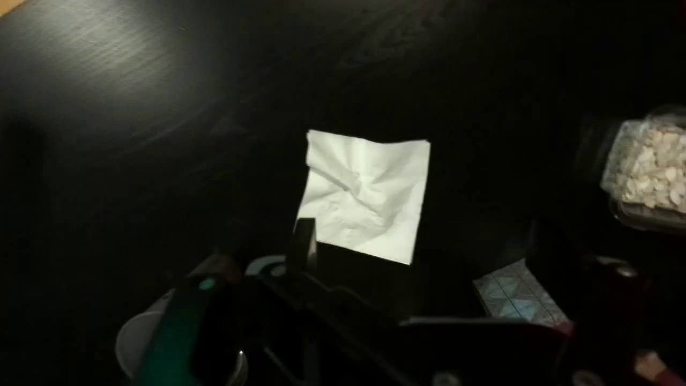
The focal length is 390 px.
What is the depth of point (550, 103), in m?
0.487
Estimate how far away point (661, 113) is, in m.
0.478
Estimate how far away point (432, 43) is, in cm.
47.1
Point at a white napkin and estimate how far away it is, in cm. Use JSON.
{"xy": [363, 197], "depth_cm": 51.2}
